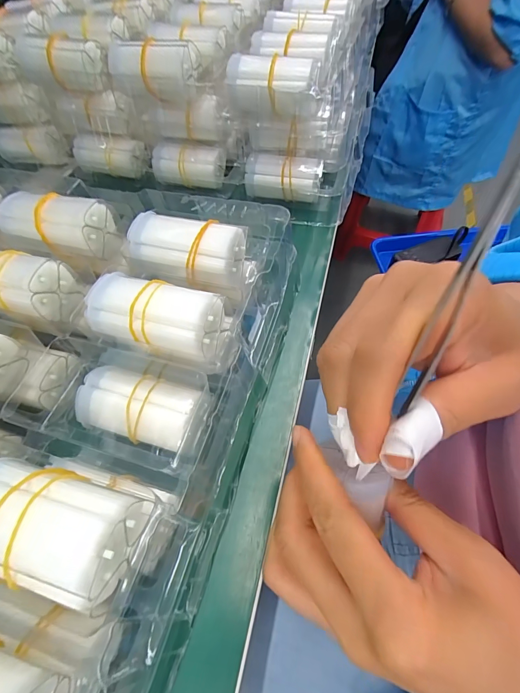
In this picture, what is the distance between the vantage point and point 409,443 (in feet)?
0.352

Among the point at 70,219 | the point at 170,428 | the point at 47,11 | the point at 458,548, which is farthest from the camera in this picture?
the point at 47,11

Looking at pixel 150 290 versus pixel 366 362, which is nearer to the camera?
pixel 366 362

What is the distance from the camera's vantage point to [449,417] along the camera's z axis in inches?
4.63

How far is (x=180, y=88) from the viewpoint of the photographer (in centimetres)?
26.4

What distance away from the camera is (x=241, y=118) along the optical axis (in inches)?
10.73

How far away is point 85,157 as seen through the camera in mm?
330

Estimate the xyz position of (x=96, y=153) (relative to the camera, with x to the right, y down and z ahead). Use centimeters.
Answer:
(-16.4, -19.4, 32.7)

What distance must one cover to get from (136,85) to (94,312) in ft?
0.724

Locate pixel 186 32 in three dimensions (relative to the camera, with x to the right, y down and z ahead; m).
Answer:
(-0.065, -0.277, 0.287)

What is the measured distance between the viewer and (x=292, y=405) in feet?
0.680

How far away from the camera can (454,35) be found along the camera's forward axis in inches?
28.68

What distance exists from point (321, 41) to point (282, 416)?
0.987ft

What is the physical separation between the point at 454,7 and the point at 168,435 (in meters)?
1.069

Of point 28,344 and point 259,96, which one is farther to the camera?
point 259,96

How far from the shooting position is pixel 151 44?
256 mm

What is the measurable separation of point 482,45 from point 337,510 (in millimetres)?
1010

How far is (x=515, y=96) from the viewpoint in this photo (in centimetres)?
79.3

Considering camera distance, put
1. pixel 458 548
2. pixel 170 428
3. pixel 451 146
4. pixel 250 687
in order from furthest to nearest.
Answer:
pixel 451 146, pixel 250 687, pixel 170 428, pixel 458 548

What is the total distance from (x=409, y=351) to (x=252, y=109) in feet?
0.817

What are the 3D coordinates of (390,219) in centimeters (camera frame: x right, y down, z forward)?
(51.3, -50.1, 128.4)

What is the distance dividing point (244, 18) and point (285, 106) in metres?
0.171
